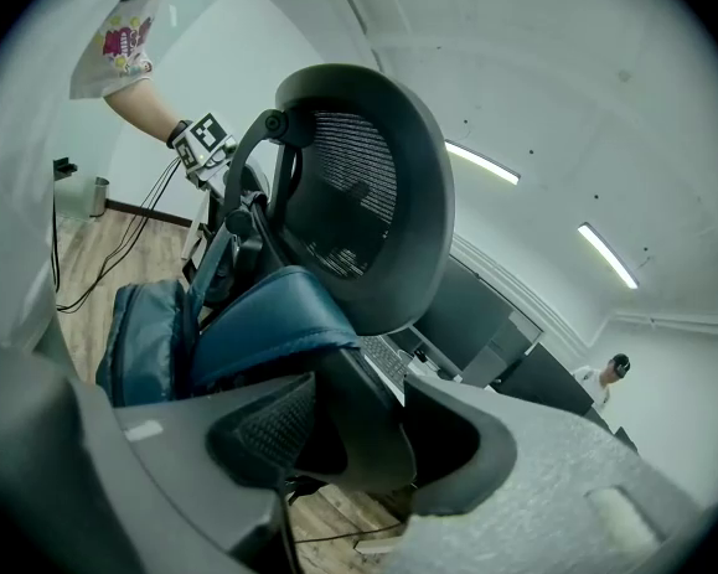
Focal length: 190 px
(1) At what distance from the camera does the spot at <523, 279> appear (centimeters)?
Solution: I'd say 257.7 cm.
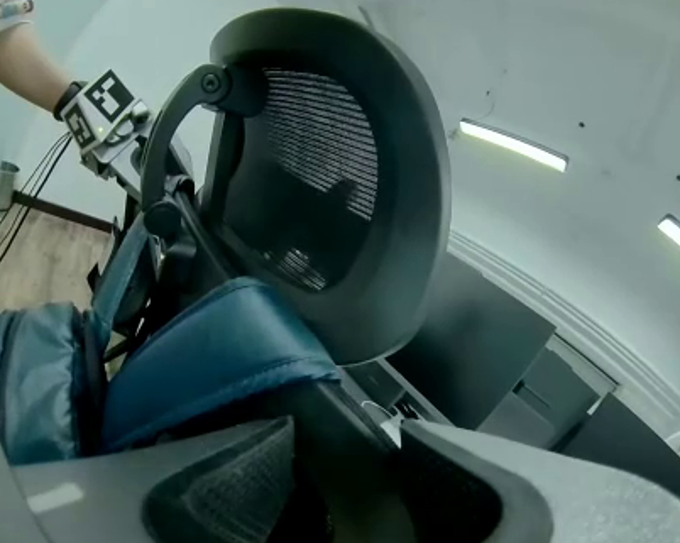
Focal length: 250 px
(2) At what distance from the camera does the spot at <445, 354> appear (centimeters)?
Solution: I'd say 53.6 cm.
